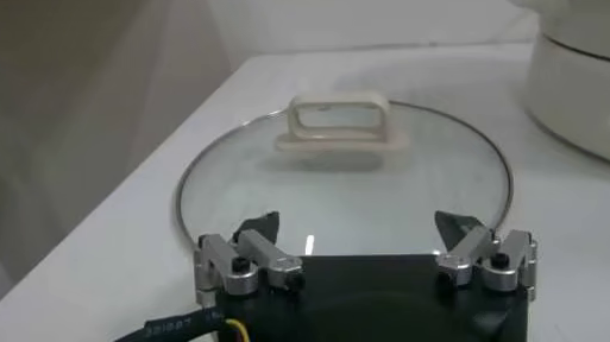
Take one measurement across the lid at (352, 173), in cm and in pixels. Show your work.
Physical size ≈ 28.5 cm
Edge pixels: (184, 173), (510, 173)
Size in pixels = 510 - 184 = 326 px
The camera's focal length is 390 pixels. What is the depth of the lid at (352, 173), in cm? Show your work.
Distance from the camera = focal length × physical size / size in pixels = 390 × 28.5 / 326 = 34.1 cm
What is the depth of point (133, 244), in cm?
27.9
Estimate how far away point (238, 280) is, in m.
0.15
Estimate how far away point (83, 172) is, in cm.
86.6
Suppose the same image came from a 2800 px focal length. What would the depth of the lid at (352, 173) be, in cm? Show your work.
Distance from the camera = focal length × physical size / size in pixels = 2800 × 28.5 / 326 = 244.8 cm
